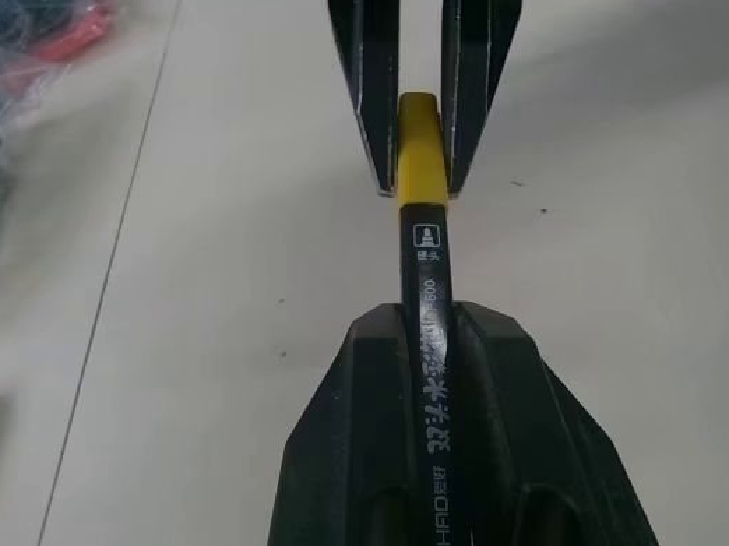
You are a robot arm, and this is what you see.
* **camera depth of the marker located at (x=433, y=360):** 8.6 cm.
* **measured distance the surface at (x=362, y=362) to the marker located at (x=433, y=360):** 1.6 cm.
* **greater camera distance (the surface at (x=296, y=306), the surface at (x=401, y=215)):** The surface at (x=296, y=306).
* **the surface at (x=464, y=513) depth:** 7.3 cm.
